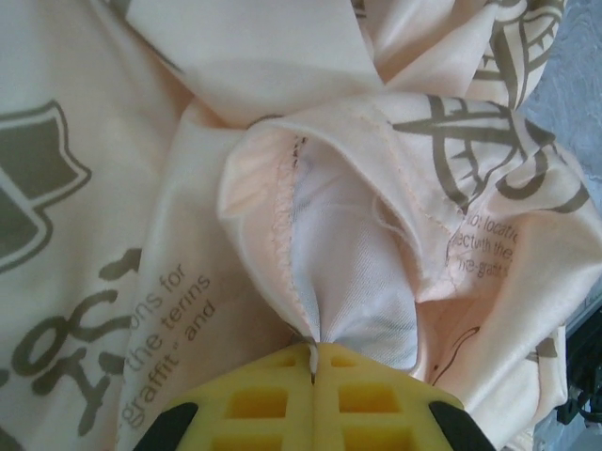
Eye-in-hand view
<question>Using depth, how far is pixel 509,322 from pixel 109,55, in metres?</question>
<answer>Around 0.123 m, point to point.</answer>
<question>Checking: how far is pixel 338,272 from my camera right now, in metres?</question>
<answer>Estimated at 0.092 m.</answer>
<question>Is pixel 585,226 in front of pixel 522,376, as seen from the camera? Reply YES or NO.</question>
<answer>YES</answer>
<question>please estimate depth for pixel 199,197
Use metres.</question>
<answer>0.086 m or so.</answer>
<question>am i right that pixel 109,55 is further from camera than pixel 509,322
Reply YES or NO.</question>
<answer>NO</answer>
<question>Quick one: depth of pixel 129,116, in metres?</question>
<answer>That's 0.091 m.</answer>
